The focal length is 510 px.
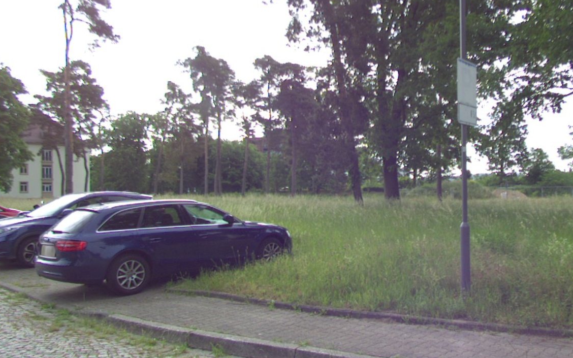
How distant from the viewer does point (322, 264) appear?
7.95m

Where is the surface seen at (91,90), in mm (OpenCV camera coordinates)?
(-23704, -10568, 65653)

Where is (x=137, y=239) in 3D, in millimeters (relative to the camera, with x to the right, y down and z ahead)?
(-2319, 931, 8337)

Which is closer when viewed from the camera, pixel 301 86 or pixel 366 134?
pixel 366 134

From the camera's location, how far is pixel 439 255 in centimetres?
692

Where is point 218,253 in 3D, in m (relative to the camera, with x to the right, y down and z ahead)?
(-1.20, 1.29, 9.25)

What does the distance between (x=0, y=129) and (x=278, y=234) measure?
6798 cm

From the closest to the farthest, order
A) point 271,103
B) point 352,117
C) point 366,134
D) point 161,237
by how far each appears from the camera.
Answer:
point 161,237, point 352,117, point 366,134, point 271,103

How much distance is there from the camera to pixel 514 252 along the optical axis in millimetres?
6718

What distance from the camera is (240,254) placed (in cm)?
948

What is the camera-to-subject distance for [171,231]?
8670 mm

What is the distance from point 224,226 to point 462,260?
4.44m

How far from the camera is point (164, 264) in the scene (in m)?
8.54

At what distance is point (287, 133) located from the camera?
74.0m

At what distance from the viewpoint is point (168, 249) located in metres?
8.60

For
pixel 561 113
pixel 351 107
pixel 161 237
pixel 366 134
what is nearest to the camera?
pixel 161 237

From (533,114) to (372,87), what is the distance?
12288mm

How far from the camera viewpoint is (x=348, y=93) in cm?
2863

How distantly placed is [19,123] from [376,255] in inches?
2873

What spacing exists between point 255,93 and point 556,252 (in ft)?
224

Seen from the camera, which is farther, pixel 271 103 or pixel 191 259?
pixel 271 103

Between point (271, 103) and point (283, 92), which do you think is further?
point (283, 92)

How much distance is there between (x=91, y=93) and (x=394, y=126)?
45.6 meters
